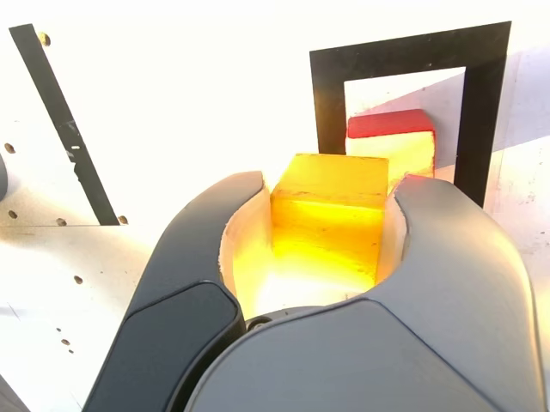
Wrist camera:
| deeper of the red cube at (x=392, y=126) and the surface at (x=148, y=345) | The red cube at (x=392, y=126) |
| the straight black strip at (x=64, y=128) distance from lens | 24 centimeters |
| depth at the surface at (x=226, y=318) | 7 centimeters |
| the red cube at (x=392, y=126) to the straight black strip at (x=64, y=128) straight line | 23 centimeters |
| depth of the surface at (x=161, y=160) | 24 centimeters |
